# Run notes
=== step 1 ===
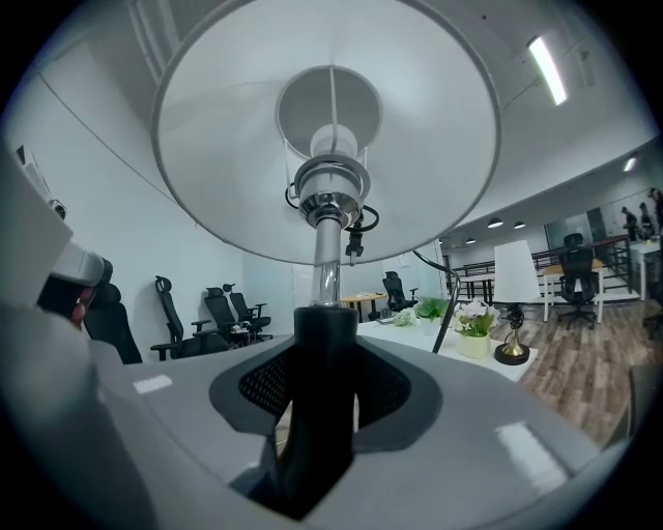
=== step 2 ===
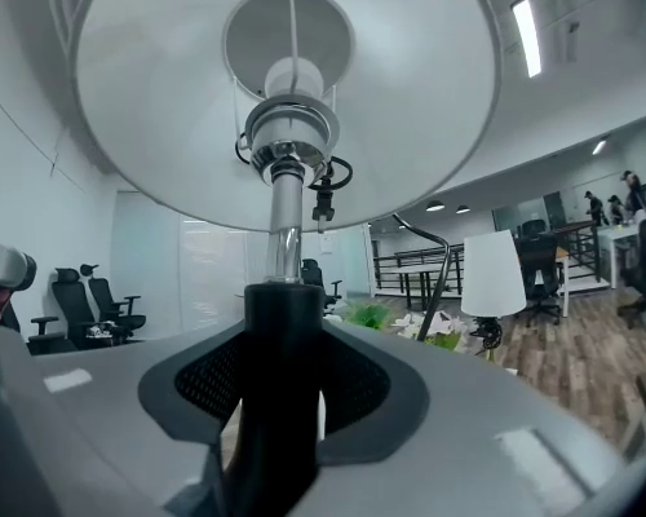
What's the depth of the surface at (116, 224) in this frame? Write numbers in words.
one hundred eighty-eight centimetres
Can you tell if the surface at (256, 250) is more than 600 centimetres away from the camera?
no
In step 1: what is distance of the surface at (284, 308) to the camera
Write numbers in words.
three hundred eight centimetres
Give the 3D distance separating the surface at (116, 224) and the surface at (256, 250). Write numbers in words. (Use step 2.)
two hundred twenty-nine centimetres
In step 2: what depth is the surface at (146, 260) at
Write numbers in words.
two hundred fifteen centimetres
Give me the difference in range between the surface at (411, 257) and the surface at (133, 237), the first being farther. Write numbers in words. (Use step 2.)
three hundred seven centimetres
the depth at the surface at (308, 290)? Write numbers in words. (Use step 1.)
three hundred twenty-four centimetres
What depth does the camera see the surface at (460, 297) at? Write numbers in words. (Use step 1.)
three hundred sixty-two centimetres
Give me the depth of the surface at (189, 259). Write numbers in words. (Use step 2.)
two hundred fifty-four centimetres
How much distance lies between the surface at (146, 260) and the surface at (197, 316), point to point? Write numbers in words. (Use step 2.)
one hundred twelve centimetres
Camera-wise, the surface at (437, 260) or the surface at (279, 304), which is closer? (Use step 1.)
the surface at (279, 304)
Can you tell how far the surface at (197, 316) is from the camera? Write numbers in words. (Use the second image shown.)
two hundred fifty-four centimetres
